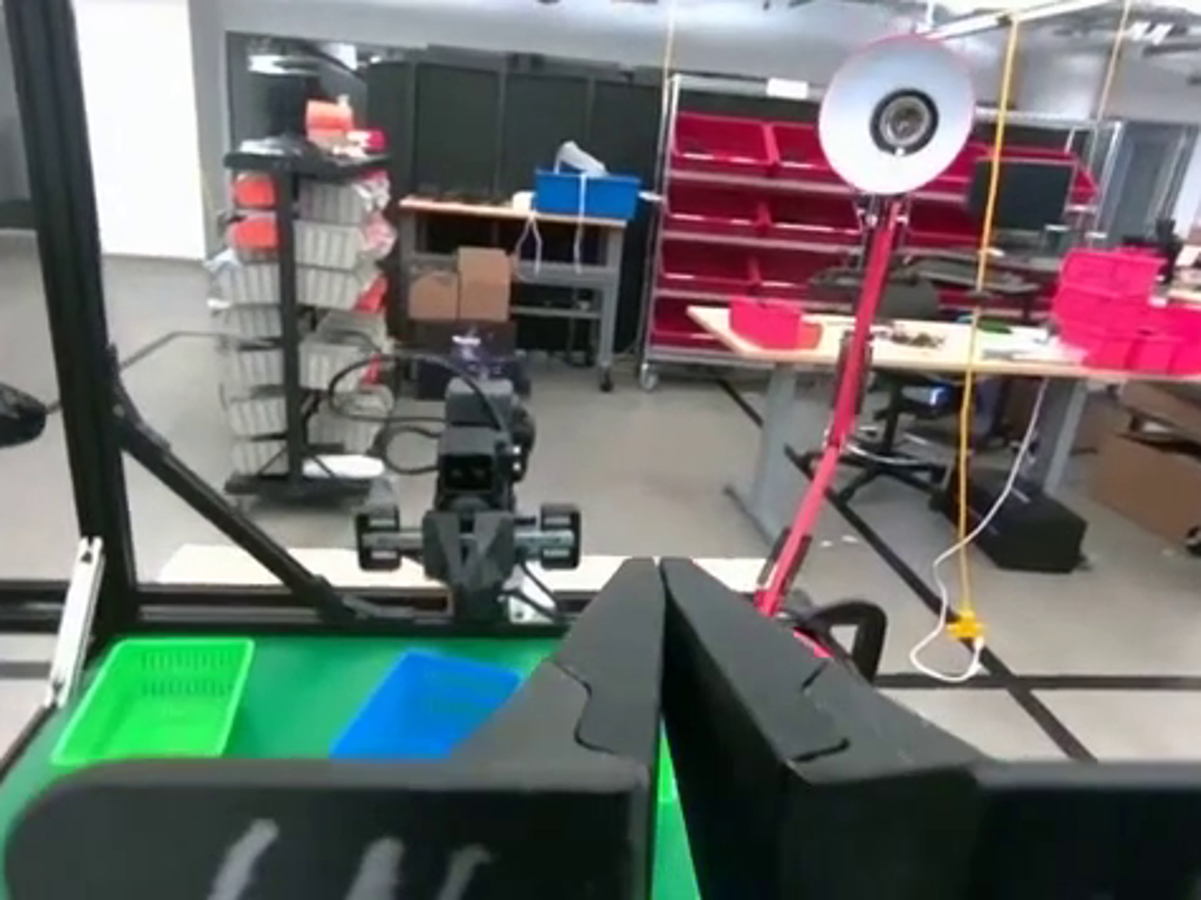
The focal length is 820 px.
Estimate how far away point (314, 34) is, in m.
4.441
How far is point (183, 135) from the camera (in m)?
4.587
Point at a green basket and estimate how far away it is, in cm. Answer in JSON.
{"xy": [158, 706], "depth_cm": 68.4}
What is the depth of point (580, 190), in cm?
391.0
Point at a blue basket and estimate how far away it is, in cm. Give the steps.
Position in the image: (603, 195)
Opposite edges: (534, 191), (637, 198)
Size in the image = √((637 - 534)² + (198 - 191)²) = 103 px
Real size ≈ 50.1 cm
Distance = focal length × real size / size in the image = 820 × 50.1 / 103 = 398.9 cm
